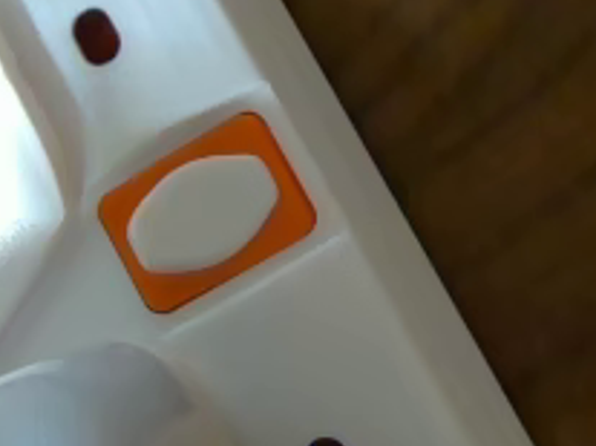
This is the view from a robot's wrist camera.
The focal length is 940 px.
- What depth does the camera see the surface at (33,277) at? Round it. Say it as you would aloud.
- Eleven centimetres.
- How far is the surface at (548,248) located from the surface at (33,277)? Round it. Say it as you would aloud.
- Six centimetres.
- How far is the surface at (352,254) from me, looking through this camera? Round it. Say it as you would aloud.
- Ten centimetres.
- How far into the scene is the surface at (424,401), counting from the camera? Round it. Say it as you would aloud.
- Ten centimetres.
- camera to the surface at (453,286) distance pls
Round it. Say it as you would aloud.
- Twelve centimetres.
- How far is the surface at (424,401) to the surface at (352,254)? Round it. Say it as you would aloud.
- Two centimetres.
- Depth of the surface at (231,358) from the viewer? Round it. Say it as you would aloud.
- Ten centimetres.
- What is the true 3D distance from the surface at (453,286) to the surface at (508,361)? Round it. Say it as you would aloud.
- One centimetre.
